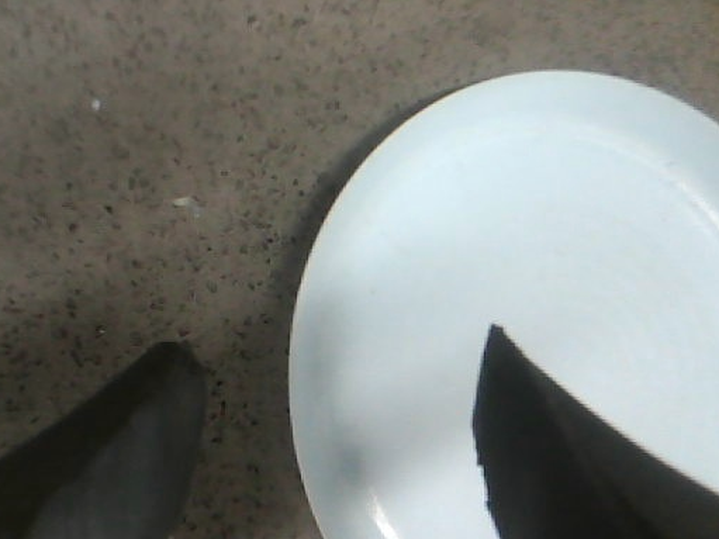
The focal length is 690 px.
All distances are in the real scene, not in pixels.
- How far from point (179,165) is point (31,344)? Reply in plain English.
- The straight-line distance between point (31,344) and point (179,165) is 0.062 meters.
- Given point (715,292) and point (179,165), return the one closer to the camera. Reply in plain English.
- Of point (715,292) and point (179,165), the camera is closer to point (179,165).
- Find the distance between point (31,344) and the camera. Reply in plain English.
- The distance between the lens and point (31,344) is 0.178 meters.
- For point (449,180) and point (176,386), how much farther from the camera is the first? Reply in plain English.
- Compared with point (176,386), point (449,180) is farther from the lens by 0.100 meters.
- Depth to point (176,448), please. Reply in plain English.
- The photo places point (176,448) at a depth of 0.110 meters.
- the depth at point (169,505)? Reply in plain English.
- The photo places point (169,505) at a depth of 0.109 meters.
- What's the spatial distance between point (176,386) and point (449,180)? Reply in plain English.
- distance from point (176,386) to point (449,180) is roughly 0.123 meters
